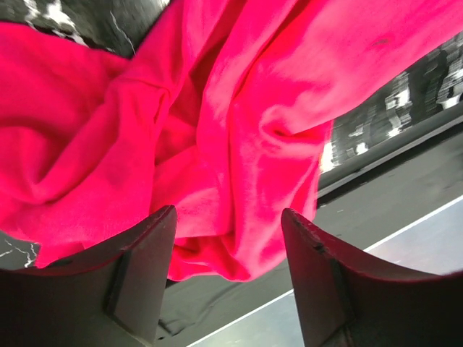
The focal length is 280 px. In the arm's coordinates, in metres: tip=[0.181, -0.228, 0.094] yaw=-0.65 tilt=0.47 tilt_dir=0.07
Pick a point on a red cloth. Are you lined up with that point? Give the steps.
Red cloth: pixel (211, 124)
Going straight down, the gripper lands at: (209, 178)
Offset right in the image ≈ 0.006 m
Offset up in the image ≈ 0.030 m
Image right, in the arm's axes = (cos(yaw), sin(yaw)) = (cos(-0.65), sin(-0.65)) = (0.796, -0.605)
Image up, in the arm's axes = (-sin(yaw), cos(yaw)) = (0.605, 0.796)
Move = offset right × image right + offset up × image up = 0.006 × (0.796, -0.605) + 0.030 × (0.605, 0.796) = (0.023, 0.020) m
Goal = tip + move = (0.181, -0.228) + (0.023, 0.020) = (0.204, -0.208) m
Distance to move = √(0.023² + 0.020²) = 0.030 m
Lined up (within 0.02 m)? 0.030 ≥ 0.02, so no
